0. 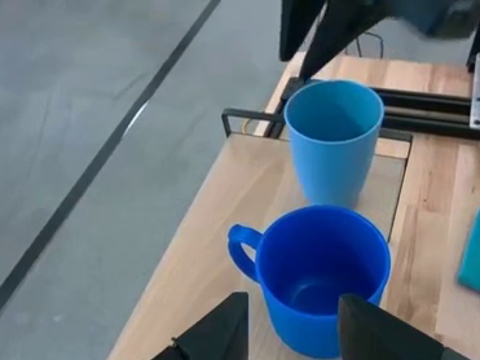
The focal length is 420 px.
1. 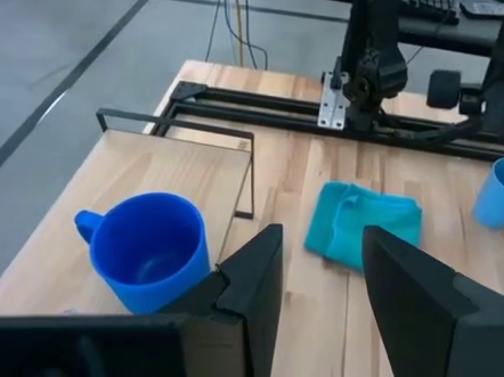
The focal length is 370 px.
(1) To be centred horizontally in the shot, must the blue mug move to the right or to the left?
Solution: right
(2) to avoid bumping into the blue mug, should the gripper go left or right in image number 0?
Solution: left
